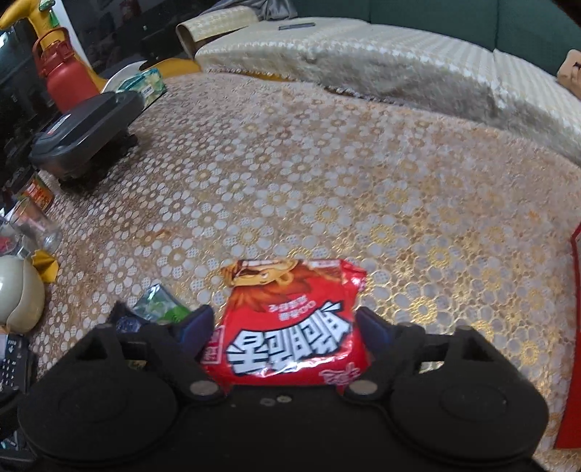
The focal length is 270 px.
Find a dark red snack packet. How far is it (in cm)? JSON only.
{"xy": [287, 328], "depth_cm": 12.5}
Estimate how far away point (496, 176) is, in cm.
21.8
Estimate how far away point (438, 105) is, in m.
0.645
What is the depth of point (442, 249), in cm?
18.8
